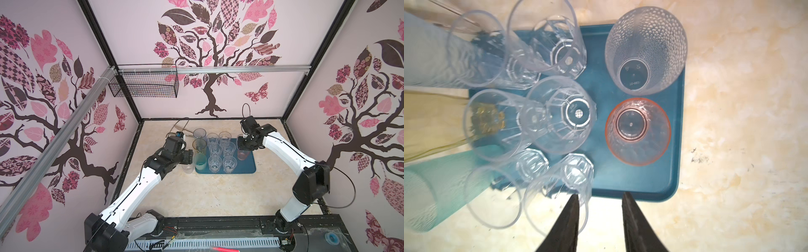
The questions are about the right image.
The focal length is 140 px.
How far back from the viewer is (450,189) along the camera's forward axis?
18.2 centimetres

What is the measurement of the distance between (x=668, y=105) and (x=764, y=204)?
0.215 metres

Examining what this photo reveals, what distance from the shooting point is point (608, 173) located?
255mm

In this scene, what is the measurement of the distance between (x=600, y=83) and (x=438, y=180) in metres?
0.249

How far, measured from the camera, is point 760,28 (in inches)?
8.26

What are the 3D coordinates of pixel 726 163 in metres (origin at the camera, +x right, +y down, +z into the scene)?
(0.205, 0.064, 0.230)

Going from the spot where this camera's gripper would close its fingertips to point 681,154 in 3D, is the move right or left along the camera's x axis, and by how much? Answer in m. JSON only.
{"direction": "right", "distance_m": 0.135}

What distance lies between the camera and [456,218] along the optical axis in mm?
311

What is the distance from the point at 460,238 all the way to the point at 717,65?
1.957 ft

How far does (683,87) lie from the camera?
22.5 cm

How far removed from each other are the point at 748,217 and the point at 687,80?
0.761 ft

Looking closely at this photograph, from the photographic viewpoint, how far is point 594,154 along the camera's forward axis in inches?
10.05

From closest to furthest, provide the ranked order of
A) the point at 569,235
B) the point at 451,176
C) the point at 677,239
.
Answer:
the point at 569,235
the point at 451,176
the point at 677,239

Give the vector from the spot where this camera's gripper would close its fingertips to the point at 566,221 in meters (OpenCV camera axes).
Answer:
(-0.018, -0.004, -0.025)

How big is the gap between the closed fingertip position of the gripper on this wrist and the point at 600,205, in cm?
19.5

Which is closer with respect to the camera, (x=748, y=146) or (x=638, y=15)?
(x=638, y=15)

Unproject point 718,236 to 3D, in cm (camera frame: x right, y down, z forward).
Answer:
(20.1, 18.2, 24.1)

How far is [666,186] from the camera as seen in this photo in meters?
0.244

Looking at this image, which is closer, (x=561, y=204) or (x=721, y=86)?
(x=721, y=86)

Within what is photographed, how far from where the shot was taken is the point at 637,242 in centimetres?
6.4

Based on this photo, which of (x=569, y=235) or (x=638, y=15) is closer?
(x=569, y=235)

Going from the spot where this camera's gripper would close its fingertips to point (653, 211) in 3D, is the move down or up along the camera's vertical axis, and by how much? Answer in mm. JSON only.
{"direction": "down", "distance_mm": 99}

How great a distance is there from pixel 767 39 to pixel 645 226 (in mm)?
313

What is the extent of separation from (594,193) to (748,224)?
0.847 ft

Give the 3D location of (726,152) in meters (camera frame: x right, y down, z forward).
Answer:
(0.204, 0.047, 0.229)

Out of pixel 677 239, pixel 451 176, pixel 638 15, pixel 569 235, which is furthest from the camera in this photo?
pixel 677 239

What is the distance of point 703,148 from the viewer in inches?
9.17
